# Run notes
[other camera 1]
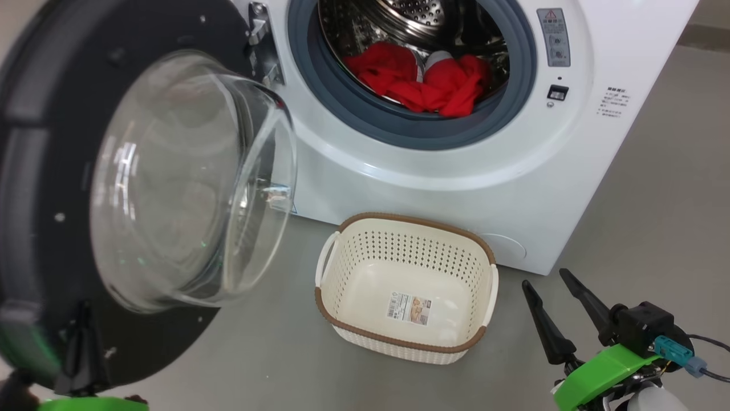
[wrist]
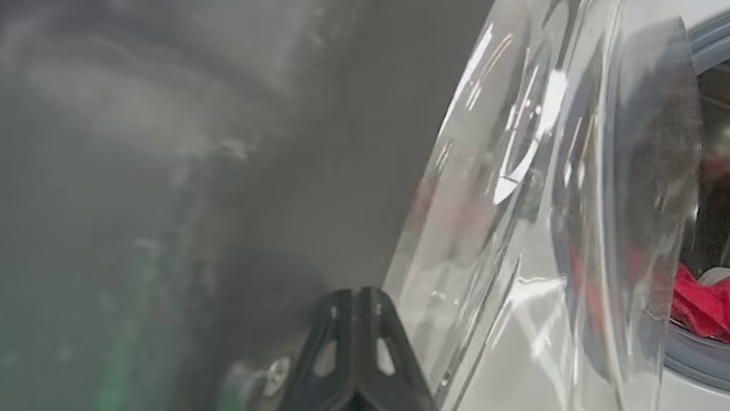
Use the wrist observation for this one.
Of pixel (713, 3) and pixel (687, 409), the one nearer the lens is pixel (713, 3).
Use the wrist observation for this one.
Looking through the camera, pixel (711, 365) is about 0.483 meters away.
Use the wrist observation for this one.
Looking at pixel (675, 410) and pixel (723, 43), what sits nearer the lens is pixel (723, 43).
